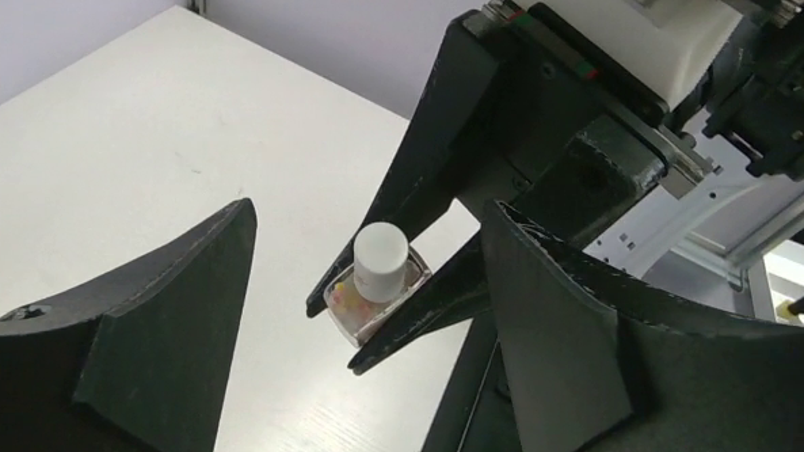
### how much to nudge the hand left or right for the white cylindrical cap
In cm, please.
Probably 0.4 centimetres to the right.

